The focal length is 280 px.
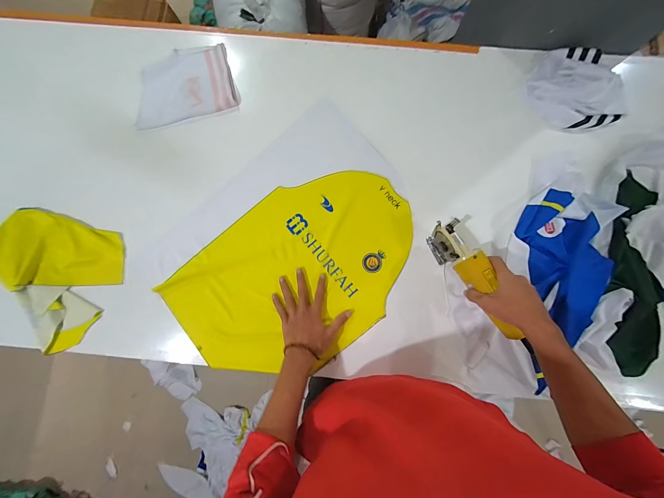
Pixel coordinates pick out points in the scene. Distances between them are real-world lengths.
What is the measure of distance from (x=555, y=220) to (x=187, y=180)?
796 mm

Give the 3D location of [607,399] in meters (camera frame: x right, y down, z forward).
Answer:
(0.362, 0.198, 0.369)

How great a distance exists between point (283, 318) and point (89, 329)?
0.403 m

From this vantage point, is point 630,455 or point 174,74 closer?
point 630,455

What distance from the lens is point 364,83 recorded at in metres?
0.668

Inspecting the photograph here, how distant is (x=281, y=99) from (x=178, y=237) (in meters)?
0.393

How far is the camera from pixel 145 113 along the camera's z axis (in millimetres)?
616

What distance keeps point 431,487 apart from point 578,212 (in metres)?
0.640

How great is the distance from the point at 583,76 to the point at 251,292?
861 millimetres

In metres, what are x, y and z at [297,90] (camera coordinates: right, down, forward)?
(-0.081, -0.374, 0.659)

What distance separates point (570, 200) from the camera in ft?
1.964

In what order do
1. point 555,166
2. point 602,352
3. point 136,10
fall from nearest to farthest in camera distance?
point 602,352 < point 555,166 < point 136,10

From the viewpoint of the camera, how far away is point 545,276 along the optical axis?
57.7 cm

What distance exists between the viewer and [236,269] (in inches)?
23.25

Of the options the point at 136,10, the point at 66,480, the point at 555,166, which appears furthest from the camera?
the point at 66,480

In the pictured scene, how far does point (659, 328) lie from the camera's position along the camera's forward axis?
561mm

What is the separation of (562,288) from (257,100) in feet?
2.547

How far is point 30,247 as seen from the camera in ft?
1.860

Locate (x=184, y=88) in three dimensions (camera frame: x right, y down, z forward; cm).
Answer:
(-33.6, -36.6, 63.8)

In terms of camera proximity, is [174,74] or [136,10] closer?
[174,74]

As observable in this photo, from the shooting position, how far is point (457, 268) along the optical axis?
1.743 feet

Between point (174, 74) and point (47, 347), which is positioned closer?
point (47, 347)

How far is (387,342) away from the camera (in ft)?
1.912
